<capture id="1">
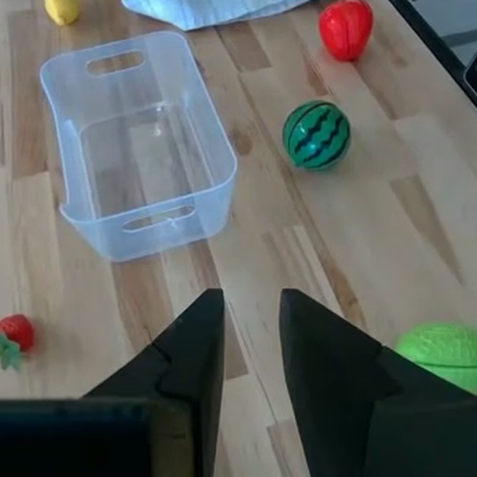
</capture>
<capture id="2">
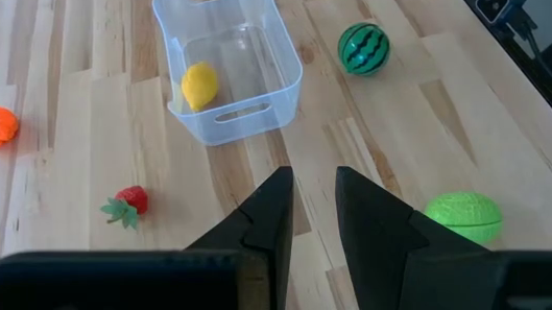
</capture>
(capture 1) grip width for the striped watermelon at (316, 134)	59 millimetres
